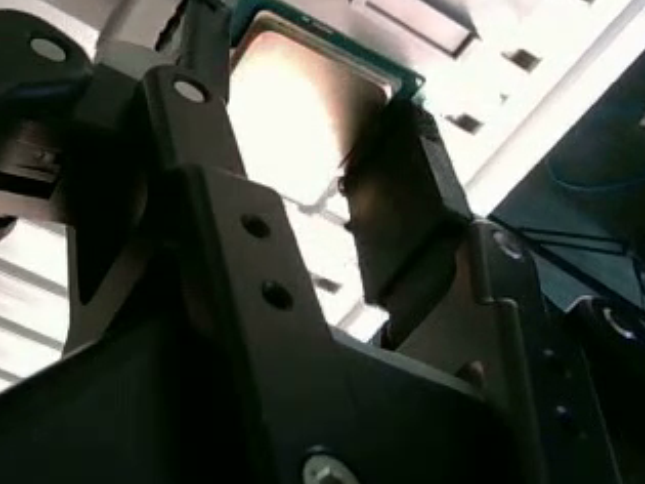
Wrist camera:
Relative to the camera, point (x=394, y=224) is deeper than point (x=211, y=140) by 3.7 cm.
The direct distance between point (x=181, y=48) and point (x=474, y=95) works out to 27.8 cm.
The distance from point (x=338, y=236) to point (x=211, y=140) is 33.0 cm.
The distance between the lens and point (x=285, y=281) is 8.4 cm.
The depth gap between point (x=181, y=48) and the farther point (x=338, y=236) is 30.8 cm.
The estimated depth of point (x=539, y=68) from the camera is 37.7 cm.
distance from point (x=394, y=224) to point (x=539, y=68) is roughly 26.4 cm
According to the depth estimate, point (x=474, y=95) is 38.3 cm from the camera.
